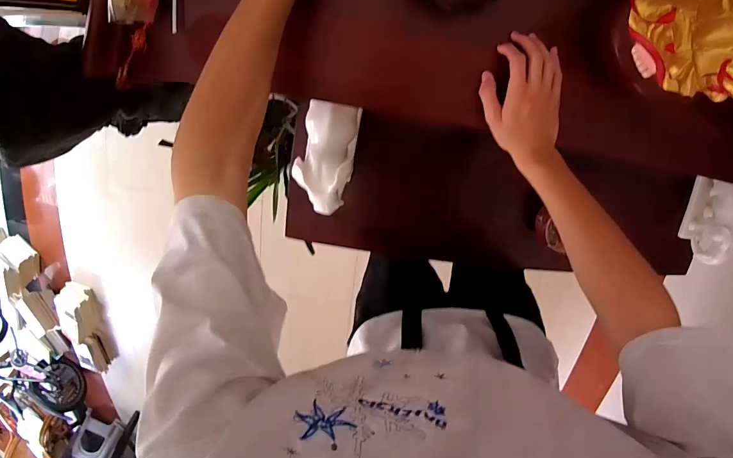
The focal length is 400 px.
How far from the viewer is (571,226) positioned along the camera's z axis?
40.5 cm

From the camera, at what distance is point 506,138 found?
46.4 centimetres

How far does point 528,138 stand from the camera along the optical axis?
448mm

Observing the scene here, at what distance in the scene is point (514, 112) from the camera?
447mm

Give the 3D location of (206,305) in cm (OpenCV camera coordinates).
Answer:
(-10.8, 5.4, 24.7)

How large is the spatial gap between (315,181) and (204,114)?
0.30m

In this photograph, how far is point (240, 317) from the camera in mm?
261

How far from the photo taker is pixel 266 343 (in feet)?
0.93

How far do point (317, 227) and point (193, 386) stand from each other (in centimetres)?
65.5

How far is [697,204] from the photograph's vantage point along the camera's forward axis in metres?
0.77

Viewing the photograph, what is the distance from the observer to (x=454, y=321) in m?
0.63

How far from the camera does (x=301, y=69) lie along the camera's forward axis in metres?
0.58

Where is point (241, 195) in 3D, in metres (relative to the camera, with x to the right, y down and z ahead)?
(-0.110, -0.026, 0.333)

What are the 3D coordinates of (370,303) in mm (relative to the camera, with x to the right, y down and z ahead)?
(5, 147, 772)
